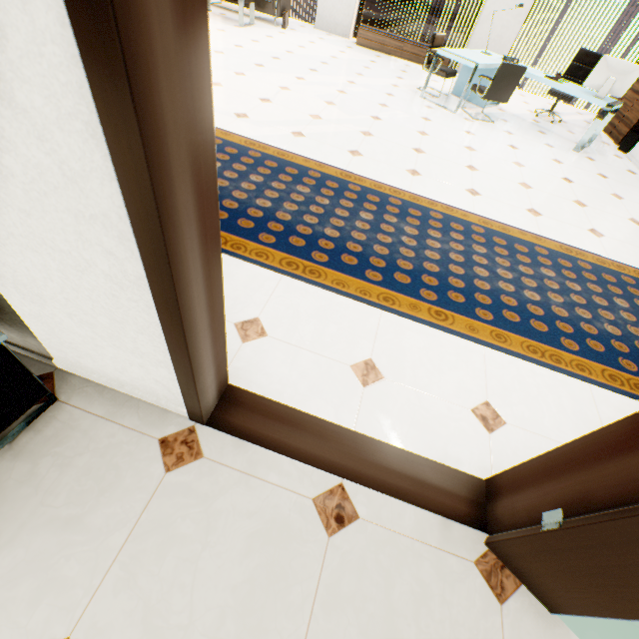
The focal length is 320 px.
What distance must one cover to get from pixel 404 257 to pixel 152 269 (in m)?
2.27

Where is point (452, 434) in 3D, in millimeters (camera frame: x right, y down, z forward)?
(735, 636, 1761)

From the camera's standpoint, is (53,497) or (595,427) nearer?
(53,497)

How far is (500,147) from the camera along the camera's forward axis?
16.9 feet

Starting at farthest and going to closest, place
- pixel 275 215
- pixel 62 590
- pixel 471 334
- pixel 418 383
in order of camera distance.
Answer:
pixel 275 215, pixel 471 334, pixel 418 383, pixel 62 590

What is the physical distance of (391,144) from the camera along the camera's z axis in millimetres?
4340

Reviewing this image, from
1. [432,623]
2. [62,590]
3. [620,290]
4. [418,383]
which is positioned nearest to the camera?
[62,590]

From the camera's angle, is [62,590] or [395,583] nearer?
[62,590]

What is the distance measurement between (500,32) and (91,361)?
1090 cm

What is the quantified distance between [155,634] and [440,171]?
185 inches

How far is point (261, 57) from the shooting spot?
19.2 ft

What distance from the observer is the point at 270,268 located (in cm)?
232

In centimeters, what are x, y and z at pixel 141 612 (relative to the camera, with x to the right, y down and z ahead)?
(-62, 101, 111)

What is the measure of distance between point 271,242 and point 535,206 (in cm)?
345

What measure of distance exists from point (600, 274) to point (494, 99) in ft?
13.9

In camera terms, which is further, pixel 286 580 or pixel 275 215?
pixel 275 215

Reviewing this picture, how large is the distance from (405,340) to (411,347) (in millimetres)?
61

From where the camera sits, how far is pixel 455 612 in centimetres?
127

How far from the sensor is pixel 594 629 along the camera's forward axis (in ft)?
4.33

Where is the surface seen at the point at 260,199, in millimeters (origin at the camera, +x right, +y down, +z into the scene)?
(-532, -1077, 2861)

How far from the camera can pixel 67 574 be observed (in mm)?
1132

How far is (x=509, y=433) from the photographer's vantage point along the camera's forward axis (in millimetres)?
1832

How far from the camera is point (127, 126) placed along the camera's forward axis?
21.5 inches
